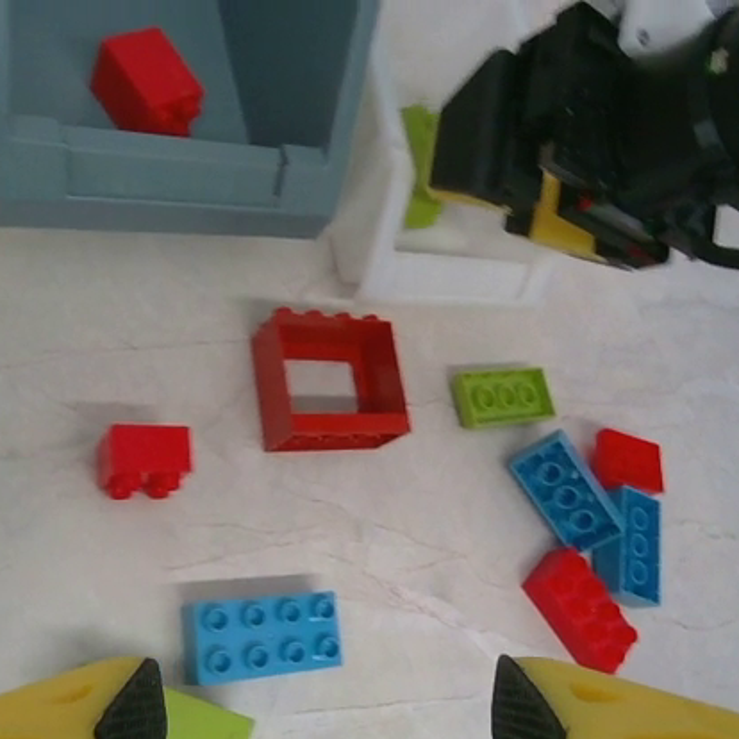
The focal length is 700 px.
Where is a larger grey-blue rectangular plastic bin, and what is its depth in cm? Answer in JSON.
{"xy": [281, 63], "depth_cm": 33.3}
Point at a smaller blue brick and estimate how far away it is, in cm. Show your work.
Location: (625, 563)
Opposite edges: (626, 488), (626, 604)
Size in pixels = 604 - 488 = 116 px
True size: about 6.7 cm
Distance from the camera = focal length * true size / size in pixels = 700 * 6.7 / 116 = 40.4 cm
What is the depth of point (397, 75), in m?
0.44
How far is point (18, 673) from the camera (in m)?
0.26
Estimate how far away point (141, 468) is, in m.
0.27
